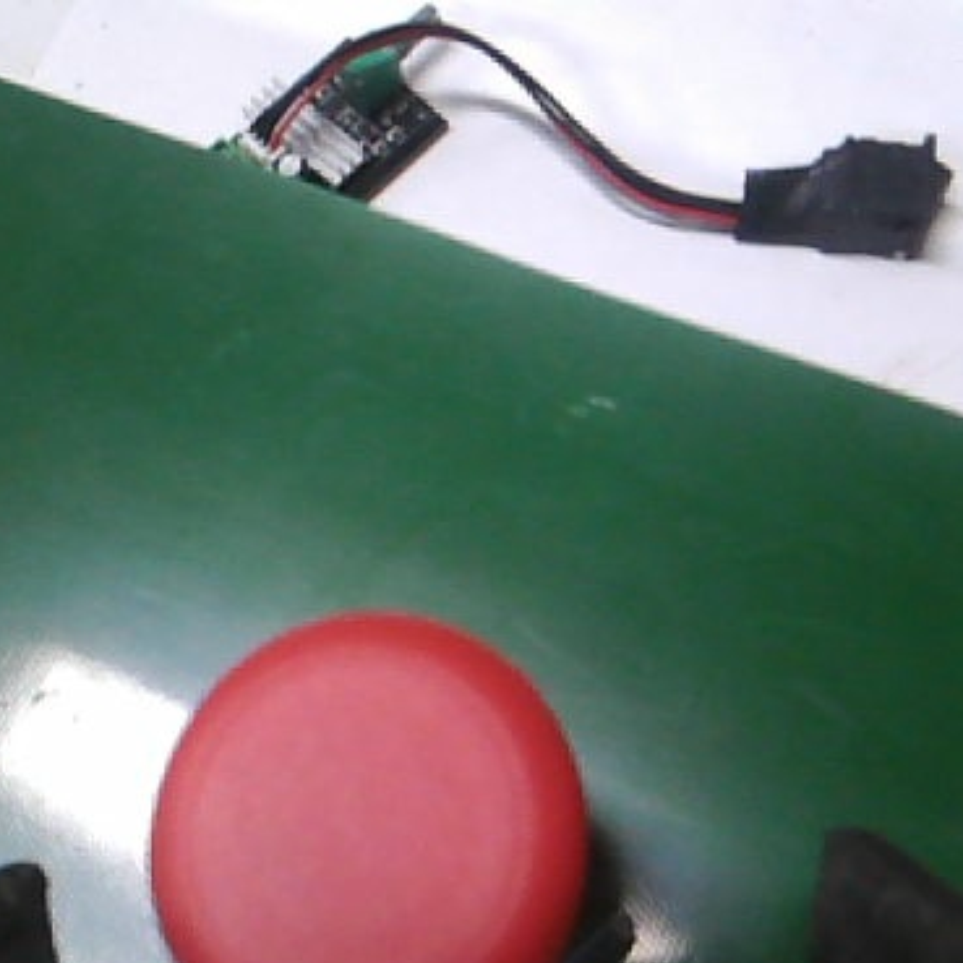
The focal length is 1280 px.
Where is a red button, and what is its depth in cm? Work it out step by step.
Pixel: (366, 846)
Endpoints: (168, 777), (576, 913)
Apparent size = √((576 - 168)² + (913 - 777)²) = 430 px
Real size ≈ 3.7 cm
Distance = focal length × real size / apparent size = 1280 × 3.7 / 430 = 11.0 cm
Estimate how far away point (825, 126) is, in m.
0.287
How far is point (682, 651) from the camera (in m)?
0.182
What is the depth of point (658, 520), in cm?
18.9
